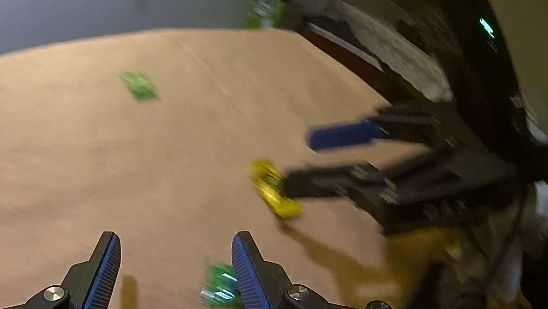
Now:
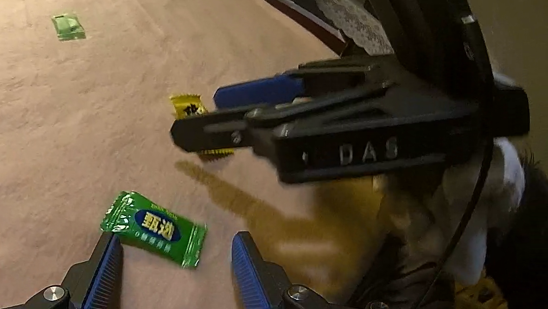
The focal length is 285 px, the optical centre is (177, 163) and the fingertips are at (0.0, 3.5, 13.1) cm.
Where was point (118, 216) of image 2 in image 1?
[220, 281]
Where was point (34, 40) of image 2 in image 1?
[109, 100]
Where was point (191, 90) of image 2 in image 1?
[263, 154]
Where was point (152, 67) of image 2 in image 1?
[223, 129]
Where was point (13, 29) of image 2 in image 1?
[84, 87]
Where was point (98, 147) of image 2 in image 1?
[192, 215]
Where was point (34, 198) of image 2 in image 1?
[144, 266]
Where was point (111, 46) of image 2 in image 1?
[183, 108]
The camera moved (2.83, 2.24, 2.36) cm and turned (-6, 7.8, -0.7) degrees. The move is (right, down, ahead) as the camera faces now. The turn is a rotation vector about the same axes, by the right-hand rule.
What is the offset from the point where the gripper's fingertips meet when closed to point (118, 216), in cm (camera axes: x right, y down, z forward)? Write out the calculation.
Same point in image 1: (220, 281)
Lens distortion: small
Corrected for the turn = (220, 281) rotated by (6, -7.8, 0.7) degrees = (179, 247)
Disparity in x = 179 − 118 = 61 px
Pixels from centre = 179 − 177 = 2 px
Depth = (focal length × move right − pixels from centre × move ahead) / disparity = (285 × 2.83 − 2 × 2.36) / 61 = (806.55 − 4.72) / 61 = 801.83 / 61 = 13.1 cm
Right of the camera = (x − centre x) × depth / focal length = (118 − 177) × 13.1 / 285 = -2.7 cm
Down from the camera = (y − centre y) × depth / focal length = (216 − 163) × 13.1 / 285 = 2.4 cm
From the fingertips = (right, down, depth) − fingertips = (-2.7, 2.4, 13.1) − (0.0, 3.5, 13.1) = (-2.7, -1.1, 0.0) cm
Between the fingers? maybe
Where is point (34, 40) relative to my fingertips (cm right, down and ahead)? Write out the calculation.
Same point in image 1: (109, 100)
Lens distortion: too large to triangulate
Depth ≈ 19.7 cm
Right of the camera ≈ -11.7 cm
Down from the camera ≈ -10.1 cm
From the fingertips = (right, down, depth) − fingertips = (-11.7, -10.1, 19.7) − (0.0, 3.5, 13.1) = (-11.7, -13.6, 6.6) cm
Between the fingers? no
